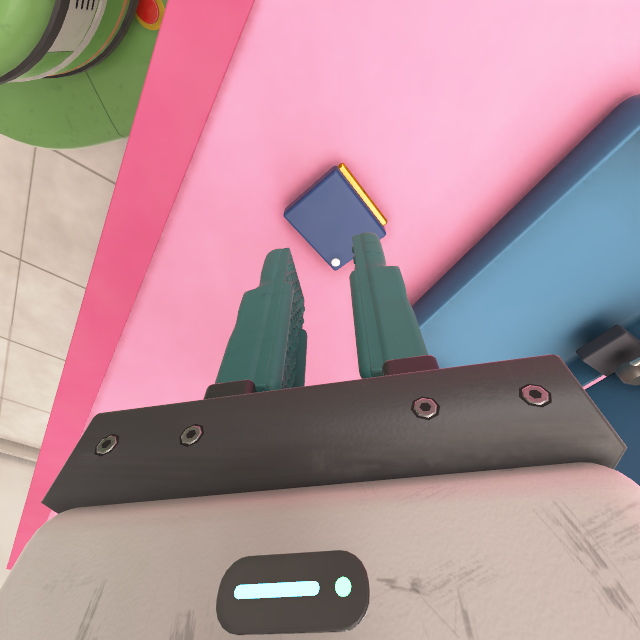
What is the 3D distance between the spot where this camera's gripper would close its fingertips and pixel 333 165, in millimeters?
97

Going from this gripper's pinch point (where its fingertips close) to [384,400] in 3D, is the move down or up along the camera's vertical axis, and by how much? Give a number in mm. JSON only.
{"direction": "down", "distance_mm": 36}

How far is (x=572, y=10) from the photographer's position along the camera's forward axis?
6.69 inches

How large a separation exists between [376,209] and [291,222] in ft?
0.184

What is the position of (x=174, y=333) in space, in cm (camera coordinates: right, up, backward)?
(-12.6, -1.2, -30.3)

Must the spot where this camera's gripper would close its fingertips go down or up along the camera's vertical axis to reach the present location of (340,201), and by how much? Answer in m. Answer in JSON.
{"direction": "up", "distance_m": 0.051}

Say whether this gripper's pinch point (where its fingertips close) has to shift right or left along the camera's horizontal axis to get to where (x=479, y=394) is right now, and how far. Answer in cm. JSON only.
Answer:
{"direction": "right", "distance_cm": 2.4}

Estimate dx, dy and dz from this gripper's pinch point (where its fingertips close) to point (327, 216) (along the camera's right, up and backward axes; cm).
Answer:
(0.2, 4.4, -6.9)

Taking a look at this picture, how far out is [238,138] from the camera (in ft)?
0.679

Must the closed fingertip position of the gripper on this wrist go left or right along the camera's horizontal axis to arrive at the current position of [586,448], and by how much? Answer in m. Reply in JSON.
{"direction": "right", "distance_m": 0.035}

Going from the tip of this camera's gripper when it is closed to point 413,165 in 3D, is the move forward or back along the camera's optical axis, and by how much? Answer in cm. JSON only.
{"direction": "forward", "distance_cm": 6.3}

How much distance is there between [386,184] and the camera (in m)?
0.222

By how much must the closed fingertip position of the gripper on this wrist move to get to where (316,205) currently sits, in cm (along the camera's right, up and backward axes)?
(-0.5, 4.9, -6.5)

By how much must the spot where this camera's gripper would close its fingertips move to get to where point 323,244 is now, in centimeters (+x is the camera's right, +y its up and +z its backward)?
(-0.1, 2.8, -8.2)

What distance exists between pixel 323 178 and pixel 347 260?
56 millimetres

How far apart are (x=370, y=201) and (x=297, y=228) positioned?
5.0cm

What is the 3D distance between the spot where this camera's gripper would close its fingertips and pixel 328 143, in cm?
10.0

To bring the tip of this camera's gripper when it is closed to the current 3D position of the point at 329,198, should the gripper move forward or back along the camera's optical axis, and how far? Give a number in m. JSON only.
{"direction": "forward", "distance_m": 0.062}

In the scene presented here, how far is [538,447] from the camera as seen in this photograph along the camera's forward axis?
51 mm

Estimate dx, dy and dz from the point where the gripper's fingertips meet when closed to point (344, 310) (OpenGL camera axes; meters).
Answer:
(0.017, -0.014, -0.133)
